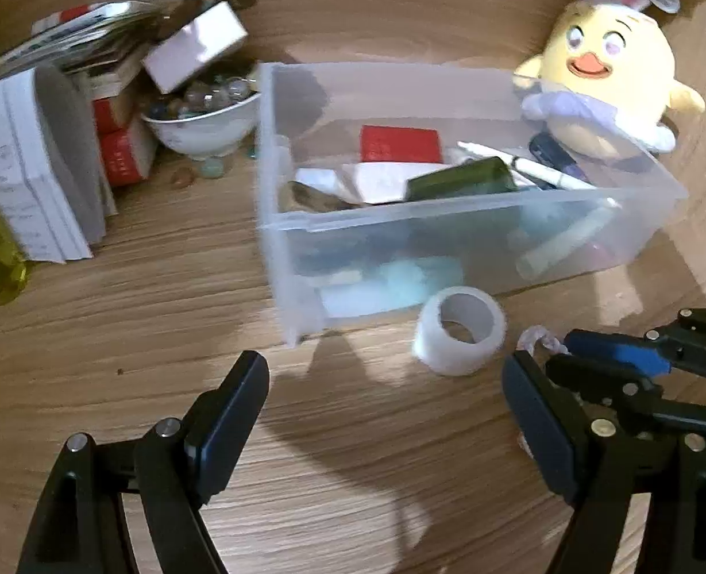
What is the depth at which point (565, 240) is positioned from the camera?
0.510 ft

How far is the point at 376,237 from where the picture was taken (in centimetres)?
11.8

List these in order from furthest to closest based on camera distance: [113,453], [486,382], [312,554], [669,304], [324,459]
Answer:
[669,304] → [486,382] → [324,459] → [312,554] → [113,453]

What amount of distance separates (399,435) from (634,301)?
184 mm

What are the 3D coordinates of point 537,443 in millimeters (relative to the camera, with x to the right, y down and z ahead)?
(48, 43, 79)

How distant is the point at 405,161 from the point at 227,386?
0.18 meters

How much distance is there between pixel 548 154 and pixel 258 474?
0.30 meters

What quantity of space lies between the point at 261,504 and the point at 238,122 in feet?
0.76

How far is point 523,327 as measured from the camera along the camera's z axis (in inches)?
6.85

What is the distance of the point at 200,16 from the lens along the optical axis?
17.2 cm

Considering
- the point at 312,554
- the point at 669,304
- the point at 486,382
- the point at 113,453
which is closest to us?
the point at 113,453

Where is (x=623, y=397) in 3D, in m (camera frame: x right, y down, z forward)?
(0.106, 0.047, 0.106)

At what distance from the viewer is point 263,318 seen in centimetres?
17.4

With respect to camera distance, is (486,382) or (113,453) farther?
(486,382)

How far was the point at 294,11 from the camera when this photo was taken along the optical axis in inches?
9.37

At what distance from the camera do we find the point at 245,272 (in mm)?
191

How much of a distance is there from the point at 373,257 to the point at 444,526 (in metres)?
0.11

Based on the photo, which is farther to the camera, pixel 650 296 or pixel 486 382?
pixel 650 296

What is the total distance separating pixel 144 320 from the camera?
16.7 centimetres

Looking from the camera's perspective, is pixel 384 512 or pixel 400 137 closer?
pixel 384 512

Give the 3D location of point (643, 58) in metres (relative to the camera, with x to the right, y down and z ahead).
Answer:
(0.259, -0.204, 0.185)

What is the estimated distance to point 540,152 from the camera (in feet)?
0.84

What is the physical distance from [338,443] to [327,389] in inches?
0.99
